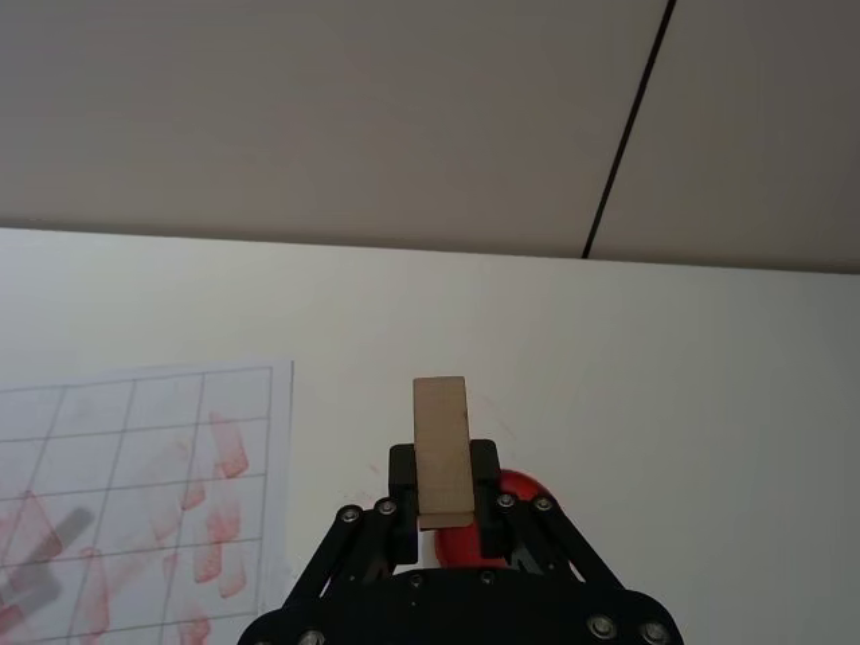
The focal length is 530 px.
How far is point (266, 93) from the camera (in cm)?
31.1
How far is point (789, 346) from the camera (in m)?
0.345
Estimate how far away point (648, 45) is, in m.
0.276
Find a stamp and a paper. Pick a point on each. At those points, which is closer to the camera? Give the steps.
Stamp: at (441, 450), depth ≈ 17.0 cm
Paper: at (135, 444), depth ≈ 29.1 cm
Compare the depths: 17.0 < 29.1
Closer to the camera: stamp
